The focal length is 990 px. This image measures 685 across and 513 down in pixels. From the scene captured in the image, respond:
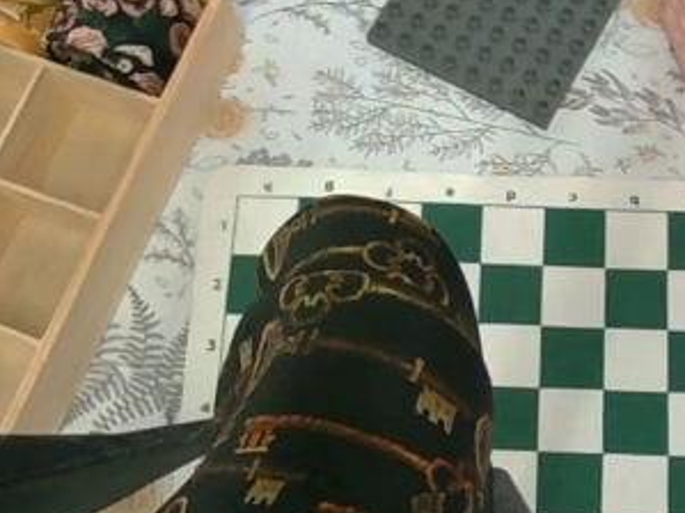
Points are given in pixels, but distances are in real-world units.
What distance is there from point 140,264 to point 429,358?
520 millimetres

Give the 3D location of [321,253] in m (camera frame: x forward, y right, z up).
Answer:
(0.124, -0.002, 0.000)

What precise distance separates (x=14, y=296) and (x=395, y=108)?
0.823 ft

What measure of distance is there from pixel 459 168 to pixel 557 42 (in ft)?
0.34

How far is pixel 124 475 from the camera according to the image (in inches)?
13.35

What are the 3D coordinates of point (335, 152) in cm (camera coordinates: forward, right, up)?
(62.5, -0.2, 6.3)

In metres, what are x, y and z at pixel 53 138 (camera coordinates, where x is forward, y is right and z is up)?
(0.610, -0.165, 0.066)

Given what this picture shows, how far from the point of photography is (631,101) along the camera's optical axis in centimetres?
61.5

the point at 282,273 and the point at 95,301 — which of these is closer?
the point at 282,273

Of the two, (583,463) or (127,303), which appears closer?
(583,463)

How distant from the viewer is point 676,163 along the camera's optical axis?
597mm

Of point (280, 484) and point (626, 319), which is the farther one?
point (626, 319)

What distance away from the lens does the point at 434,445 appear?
103 millimetres

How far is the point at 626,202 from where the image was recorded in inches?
23.29

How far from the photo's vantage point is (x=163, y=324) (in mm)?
600

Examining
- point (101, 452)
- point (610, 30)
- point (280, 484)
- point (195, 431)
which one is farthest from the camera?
point (610, 30)

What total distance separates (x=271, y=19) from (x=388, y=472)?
0.59 m

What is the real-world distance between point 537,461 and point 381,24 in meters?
0.29

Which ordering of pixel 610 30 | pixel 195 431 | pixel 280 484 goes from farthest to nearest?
pixel 610 30
pixel 195 431
pixel 280 484

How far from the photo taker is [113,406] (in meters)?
0.59

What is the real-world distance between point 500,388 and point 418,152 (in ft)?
0.51

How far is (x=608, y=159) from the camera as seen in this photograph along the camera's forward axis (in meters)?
0.60

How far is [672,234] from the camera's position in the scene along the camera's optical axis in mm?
581
